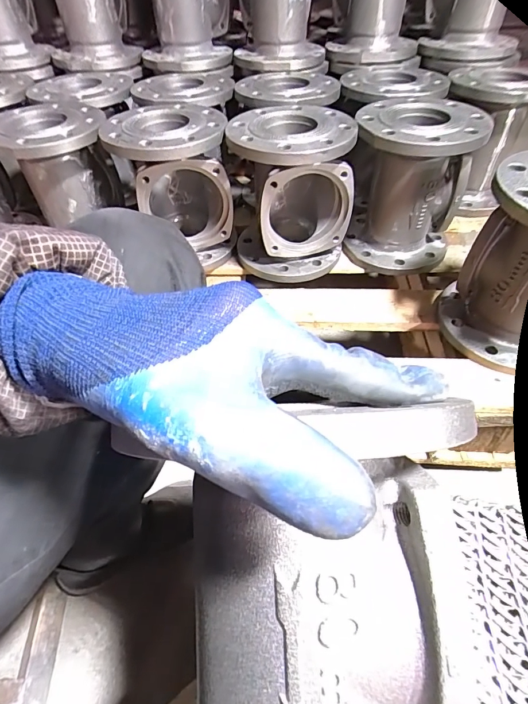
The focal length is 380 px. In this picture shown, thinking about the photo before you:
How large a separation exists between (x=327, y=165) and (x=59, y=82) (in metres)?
0.574

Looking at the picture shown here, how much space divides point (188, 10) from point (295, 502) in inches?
37.25

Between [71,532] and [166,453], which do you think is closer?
[166,453]

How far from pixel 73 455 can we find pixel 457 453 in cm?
54.7

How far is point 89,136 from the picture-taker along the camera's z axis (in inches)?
22.41

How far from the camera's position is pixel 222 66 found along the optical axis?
77.7 centimetres

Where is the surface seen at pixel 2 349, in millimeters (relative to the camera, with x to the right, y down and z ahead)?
(-109, -1, 158)

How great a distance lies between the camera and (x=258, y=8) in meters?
0.804

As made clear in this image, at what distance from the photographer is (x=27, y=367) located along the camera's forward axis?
15.7 cm

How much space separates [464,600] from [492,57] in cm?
82.8

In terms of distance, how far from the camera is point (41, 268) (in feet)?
0.551

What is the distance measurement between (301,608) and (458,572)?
262mm

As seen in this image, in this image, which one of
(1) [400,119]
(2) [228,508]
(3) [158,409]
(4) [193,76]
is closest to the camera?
(3) [158,409]

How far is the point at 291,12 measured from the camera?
2.376 ft

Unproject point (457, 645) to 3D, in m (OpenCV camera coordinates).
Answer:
(0.159, 0.242, 0.314)

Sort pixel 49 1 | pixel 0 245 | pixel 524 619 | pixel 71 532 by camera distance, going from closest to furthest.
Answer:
1. pixel 0 245
2. pixel 71 532
3. pixel 524 619
4. pixel 49 1

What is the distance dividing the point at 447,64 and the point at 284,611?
0.884 m

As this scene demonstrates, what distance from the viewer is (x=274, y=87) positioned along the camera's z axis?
678 mm

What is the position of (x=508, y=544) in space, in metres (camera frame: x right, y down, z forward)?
(0.236, 0.185, 0.366)

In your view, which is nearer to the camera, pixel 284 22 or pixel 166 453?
pixel 166 453

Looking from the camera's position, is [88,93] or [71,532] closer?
[71,532]

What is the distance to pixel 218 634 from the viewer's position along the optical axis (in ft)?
0.590

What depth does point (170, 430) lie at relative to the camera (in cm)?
11.7
